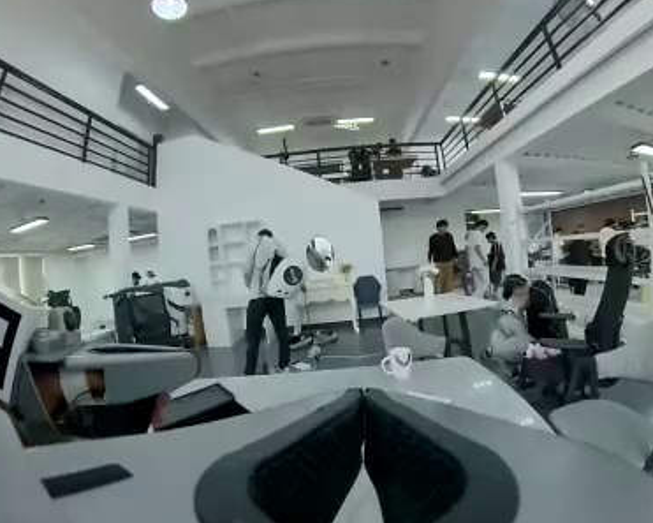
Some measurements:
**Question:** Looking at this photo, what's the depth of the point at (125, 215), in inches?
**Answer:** 155.3 in

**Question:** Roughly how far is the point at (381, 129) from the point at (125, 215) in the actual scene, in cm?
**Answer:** 802.9 cm

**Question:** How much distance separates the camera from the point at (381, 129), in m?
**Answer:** 8.639 m

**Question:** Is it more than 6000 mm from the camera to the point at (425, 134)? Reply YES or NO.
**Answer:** YES

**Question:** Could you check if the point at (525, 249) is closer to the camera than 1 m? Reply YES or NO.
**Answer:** NO

